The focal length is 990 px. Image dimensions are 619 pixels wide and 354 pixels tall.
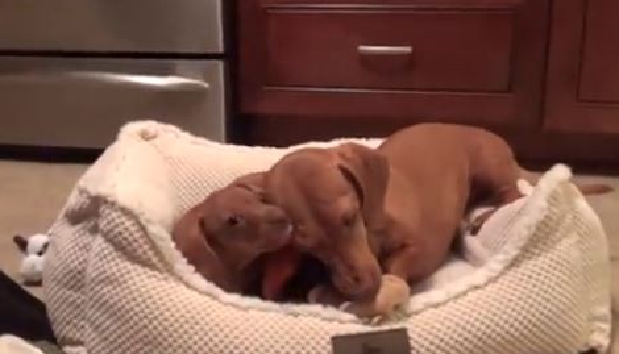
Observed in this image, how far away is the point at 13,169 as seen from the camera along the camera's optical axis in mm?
2016

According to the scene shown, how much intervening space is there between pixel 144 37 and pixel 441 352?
1.08m

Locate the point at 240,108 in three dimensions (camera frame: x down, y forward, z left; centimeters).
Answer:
(-14, 200, 14)

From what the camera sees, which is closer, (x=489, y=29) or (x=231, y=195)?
(x=231, y=195)

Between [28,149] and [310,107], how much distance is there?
2.14 feet

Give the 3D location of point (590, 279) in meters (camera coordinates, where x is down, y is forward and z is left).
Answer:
(0.12, 1.18, -0.33)

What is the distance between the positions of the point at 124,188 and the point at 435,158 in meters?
0.42

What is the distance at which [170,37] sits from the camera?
192 cm

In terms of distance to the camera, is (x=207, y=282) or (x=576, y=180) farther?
(x=576, y=180)

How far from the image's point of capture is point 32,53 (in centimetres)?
201

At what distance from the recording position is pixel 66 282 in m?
1.15

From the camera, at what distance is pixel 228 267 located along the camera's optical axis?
111 cm

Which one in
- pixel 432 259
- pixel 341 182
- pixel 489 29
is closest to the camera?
pixel 341 182

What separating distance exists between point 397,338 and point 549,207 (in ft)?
0.78

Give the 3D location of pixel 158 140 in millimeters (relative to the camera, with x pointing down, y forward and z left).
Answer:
(-52, 1402, 215)

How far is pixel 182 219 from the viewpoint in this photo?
1144 mm

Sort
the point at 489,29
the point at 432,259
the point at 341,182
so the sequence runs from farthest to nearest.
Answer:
the point at 489,29 > the point at 432,259 > the point at 341,182

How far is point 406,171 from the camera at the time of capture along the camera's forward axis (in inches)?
49.8

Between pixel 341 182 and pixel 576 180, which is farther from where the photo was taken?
pixel 576 180

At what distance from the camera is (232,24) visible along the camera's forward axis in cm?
194

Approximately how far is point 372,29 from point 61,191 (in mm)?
662

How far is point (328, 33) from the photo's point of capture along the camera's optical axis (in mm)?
1906

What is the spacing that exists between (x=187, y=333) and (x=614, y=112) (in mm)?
1105
